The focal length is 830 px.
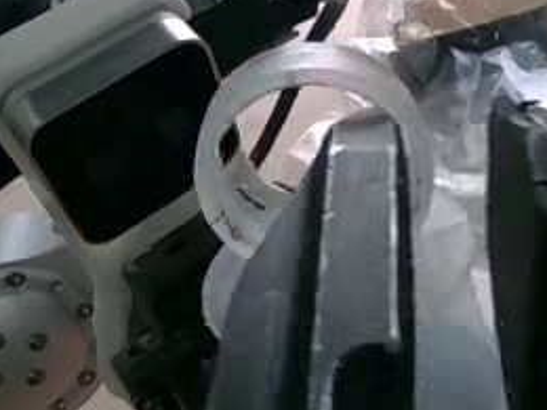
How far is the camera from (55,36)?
187mm

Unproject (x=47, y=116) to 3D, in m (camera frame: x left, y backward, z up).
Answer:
(0.048, -0.183, 0.019)

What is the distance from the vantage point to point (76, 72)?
7.31 inches

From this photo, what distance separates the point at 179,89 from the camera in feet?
0.63

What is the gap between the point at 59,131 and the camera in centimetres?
18.5

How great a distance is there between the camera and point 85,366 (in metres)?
0.29

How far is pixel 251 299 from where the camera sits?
70 mm

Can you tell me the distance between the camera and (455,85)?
476 millimetres

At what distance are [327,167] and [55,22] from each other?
0.13 m

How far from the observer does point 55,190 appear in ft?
0.64

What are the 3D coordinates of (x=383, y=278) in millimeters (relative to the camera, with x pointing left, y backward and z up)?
(-9, -69, -6)

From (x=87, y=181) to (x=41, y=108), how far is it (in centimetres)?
2.1

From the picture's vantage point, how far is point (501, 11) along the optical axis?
18.14 inches

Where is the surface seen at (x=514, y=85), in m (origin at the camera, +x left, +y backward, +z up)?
(-0.135, -0.456, 0.067)
